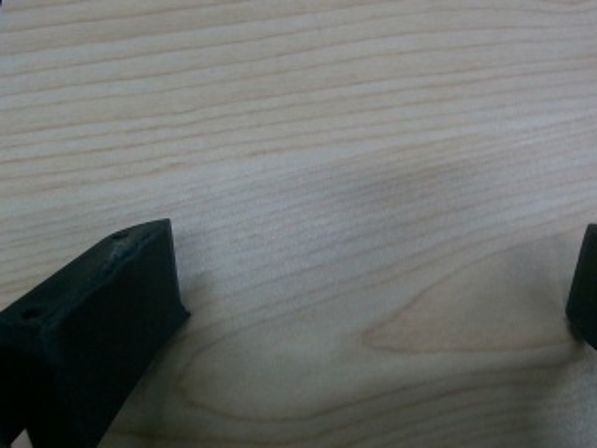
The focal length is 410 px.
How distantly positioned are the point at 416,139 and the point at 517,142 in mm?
29

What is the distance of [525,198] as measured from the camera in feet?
0.343

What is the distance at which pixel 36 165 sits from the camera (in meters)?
0.122

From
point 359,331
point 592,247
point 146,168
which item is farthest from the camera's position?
point 146,168

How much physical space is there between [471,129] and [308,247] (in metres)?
0.060

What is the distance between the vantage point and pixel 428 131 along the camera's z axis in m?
0.116

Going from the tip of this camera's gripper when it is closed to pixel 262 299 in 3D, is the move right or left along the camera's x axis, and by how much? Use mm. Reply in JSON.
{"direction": "left", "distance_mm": 29}

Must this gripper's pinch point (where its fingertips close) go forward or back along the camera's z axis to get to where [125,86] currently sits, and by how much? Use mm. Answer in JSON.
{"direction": "forward", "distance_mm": 20}

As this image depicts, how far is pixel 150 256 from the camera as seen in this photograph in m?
0.078

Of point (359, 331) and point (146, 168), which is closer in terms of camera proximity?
point (359, 331)

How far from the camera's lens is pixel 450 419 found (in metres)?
0.085

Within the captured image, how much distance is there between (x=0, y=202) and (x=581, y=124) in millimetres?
166

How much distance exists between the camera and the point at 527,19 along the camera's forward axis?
13.2cm

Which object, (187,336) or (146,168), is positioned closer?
(187,336)

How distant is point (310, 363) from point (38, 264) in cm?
7.4

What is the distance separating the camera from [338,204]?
0.109 m

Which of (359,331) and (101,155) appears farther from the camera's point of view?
(101,155)

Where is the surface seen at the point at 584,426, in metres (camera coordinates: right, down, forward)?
(0.062, 0.044, 0.081)

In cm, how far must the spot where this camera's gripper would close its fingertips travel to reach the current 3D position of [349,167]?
2.4

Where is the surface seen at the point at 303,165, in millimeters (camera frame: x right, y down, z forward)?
(2, -17, 115)

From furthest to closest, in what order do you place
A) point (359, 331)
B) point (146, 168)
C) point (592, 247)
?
point (146, 168) → point (359, 331) → point (592, 247)

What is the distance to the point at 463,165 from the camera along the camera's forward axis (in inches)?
4.34

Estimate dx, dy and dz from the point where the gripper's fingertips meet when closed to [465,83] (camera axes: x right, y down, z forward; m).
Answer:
(0.032, -0.052, 0.010)

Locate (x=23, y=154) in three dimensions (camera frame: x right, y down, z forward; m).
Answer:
(-0.079, -0.020, 0.124)

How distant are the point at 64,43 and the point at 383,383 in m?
0.146

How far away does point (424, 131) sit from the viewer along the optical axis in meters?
0.116

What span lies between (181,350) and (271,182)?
0.158 ft
